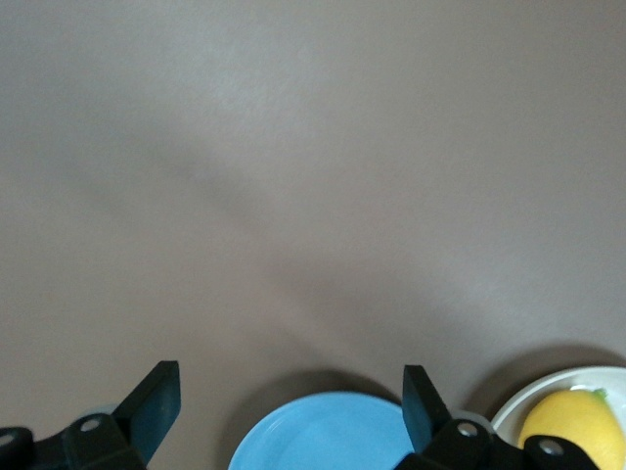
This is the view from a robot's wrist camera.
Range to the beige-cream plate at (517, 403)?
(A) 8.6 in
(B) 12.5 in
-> (B) 12.5 in
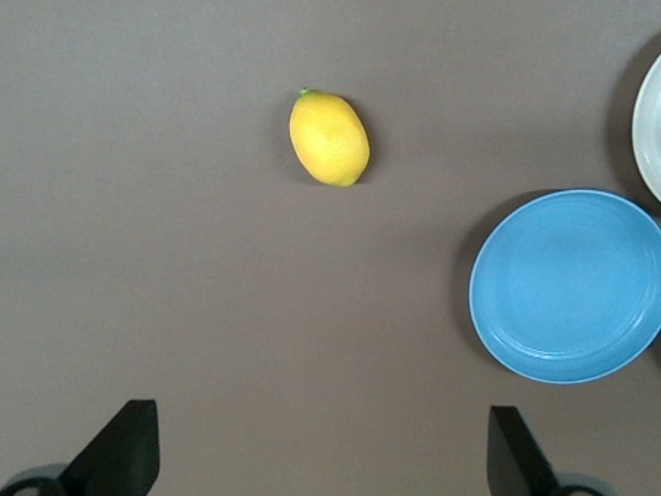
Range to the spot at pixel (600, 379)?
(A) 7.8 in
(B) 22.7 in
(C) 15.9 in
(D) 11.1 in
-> (B) 22.7 in
